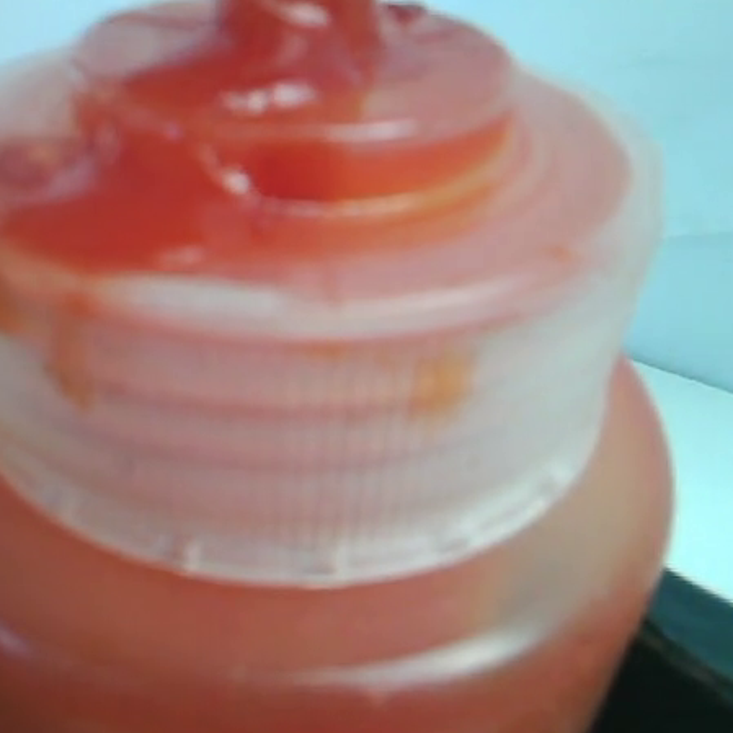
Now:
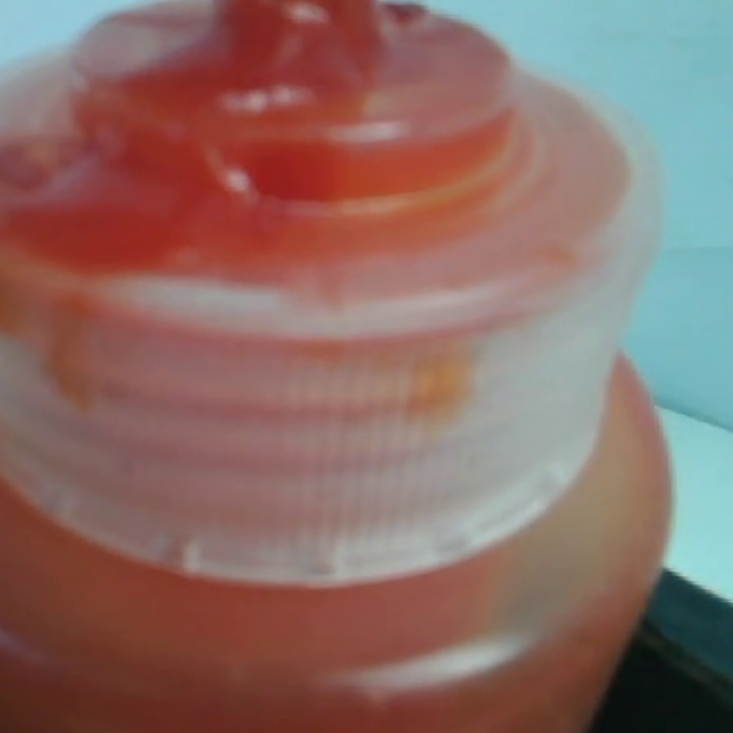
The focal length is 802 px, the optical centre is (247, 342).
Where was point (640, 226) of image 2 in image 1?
[644, 224]
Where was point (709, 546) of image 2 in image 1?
[693, 473]
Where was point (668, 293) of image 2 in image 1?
[667, 279]
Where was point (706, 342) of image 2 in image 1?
[699, 320]
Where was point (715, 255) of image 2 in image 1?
[704, 245]
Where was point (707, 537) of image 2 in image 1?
[692, 468]
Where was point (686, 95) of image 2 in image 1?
[675, 113]
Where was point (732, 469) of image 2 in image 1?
[719, 422]
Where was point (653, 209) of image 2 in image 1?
[654, 209]
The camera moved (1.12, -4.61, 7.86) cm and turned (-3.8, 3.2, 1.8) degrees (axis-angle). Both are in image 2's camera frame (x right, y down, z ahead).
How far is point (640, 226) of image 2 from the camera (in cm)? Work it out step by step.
In image 1: (644, 224)
Lens distortion: small
Corrected for the turn = (644, 224) rotated by (3.8, -3.2, -1.8) degrees = (590, 161)
Disparity in y = 161 - 226 = -65 px
Pixels from centre = 161 - 342 = -181 px
Depth = (focal length * move down - pixels from centre * move ahead) / disparity = (802 * (-4.61) - (-181) * 7.86) / (-65) = (-3697.22 - (-1422.66)) / (-65) = -2274.56 / (-65) = 35.0 cm
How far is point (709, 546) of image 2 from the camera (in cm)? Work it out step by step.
In image 1: (693, 473)
Lens distortion: small
Corrected for the turn = (693, 473) rotated by (3.8, -3.2, -1.8) degrees = (636, 403)
Disparity in y = 403 - 546 = -143 px
Pixels from centre = 403 - 342 = 61 px
Depth = (focal length * move down - pixels from centre * move ahead) / disparity = (802 * (-4.61) - 61 * 7.86) / (-143) = (-3697.22 - 479.46) / (-143) = -4176.68 / (-143) = 29.2 cm
